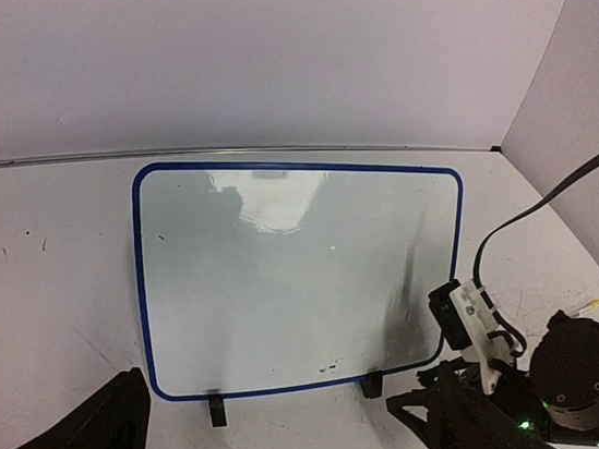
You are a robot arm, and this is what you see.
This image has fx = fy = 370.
### Which is the more faraway one, point column 9, row 251 or point column 256, row 289?
That would be point column 9, row 251.

### Point column 108, row 359 closer than 20cm to the lens?
No.

### What is the distance between the camera and point column 512, row 366?
Approximately 24.8cm.

### Is the gap between the camera and point column 496, row 264 smaller than 31cm?
No.

### Give me the range from the camera to point column 411, row 214.
Estimated at 32.1cm.

### What is the true 3D distance from point column 549, row 281 to point column 411, row 214?
The distance is about 40.0cm.

### Checking: how far is point column 549, row 281 from my camera right now?
Roughly 53.0cm.

